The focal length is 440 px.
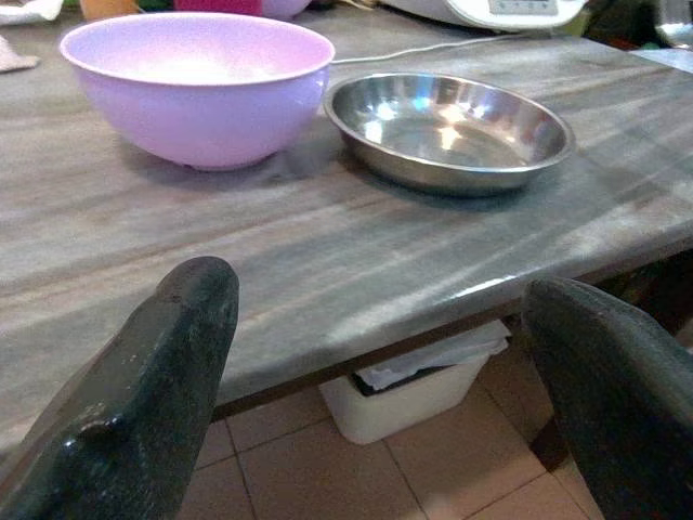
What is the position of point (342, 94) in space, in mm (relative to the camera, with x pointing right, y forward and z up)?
(-5, 293, 112)

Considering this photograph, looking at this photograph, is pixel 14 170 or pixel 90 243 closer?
pixel 90 243

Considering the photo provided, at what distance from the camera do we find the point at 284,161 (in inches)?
10.81

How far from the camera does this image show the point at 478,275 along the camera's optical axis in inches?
8.28

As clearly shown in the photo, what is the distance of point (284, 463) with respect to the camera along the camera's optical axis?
846mm

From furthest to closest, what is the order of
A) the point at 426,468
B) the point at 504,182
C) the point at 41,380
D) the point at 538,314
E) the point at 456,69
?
the point at 426,468
the point at 456,69
the point at 504,182
the point at 41,380
the point at 538,314

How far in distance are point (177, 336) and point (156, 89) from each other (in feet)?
0.53

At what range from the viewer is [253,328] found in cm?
17.5

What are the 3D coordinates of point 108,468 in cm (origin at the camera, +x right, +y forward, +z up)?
(-3.0, 5.3, -2.5)

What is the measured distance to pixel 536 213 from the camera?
256 mm

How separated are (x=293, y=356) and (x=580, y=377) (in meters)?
0.11

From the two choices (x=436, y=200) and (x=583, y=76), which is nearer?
(x=436, y=200)

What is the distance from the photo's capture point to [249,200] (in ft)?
0.79

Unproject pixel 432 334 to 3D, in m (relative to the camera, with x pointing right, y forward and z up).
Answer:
(0.038, 0.205, -0.034)

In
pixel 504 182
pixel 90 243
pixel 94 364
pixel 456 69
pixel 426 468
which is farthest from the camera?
pixel 426 468

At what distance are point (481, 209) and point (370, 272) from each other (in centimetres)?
8.9

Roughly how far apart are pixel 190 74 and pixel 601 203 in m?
0.28

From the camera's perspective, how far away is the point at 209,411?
85 mm

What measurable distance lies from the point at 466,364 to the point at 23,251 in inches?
29.22

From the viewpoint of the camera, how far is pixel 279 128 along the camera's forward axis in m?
0.23

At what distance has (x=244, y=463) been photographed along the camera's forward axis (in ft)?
2.75

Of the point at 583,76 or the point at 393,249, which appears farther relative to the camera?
the point at 583,76

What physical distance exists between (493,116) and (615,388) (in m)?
0.29
